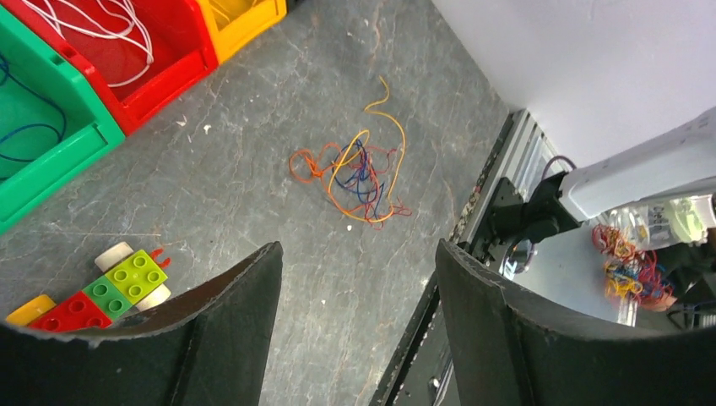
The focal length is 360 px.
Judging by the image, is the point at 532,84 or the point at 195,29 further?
the point at 532,84

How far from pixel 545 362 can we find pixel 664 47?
77.0 cm

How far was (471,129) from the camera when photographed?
2.191 feet

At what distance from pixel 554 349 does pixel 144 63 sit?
425 mm

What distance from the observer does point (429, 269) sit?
539mm

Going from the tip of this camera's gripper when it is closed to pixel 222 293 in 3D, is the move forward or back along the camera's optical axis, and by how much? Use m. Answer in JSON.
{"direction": "back", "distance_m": 0.058}

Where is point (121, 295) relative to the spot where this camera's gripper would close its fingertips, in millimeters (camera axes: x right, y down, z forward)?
(-186, 52, 130)

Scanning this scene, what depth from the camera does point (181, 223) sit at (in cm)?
35.6

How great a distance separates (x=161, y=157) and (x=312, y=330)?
0.800 feet

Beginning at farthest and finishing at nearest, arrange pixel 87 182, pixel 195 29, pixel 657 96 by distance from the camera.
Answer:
pixel 657 96, pixel 195 29, pixel 87 182

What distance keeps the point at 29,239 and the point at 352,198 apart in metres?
0.321

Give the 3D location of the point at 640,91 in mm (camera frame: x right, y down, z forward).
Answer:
(512, -206, 665)

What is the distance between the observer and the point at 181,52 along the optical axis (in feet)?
1.228

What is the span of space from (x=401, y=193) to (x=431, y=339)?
0.695 feet

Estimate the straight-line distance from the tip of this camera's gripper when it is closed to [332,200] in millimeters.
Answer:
310

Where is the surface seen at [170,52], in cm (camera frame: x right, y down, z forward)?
(-20.1, -15.8, 37.6)

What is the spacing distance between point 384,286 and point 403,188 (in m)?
0.147

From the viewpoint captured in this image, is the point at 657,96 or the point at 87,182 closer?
the point at 87,182

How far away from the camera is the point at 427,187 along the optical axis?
57.0 centimetres

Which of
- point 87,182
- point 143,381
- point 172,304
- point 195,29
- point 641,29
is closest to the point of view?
point 143,381

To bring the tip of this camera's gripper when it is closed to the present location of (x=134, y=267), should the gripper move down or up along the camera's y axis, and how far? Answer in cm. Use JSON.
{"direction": "down", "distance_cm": 3.2}

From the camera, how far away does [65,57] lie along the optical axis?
259 millimetres

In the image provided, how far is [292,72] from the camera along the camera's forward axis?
467mm

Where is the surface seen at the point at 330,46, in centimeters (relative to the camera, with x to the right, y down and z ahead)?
(-4.7, -22.1, 51.2)

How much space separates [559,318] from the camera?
75 mm

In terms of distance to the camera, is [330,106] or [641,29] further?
[641,29]

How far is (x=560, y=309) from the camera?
84 millimetres
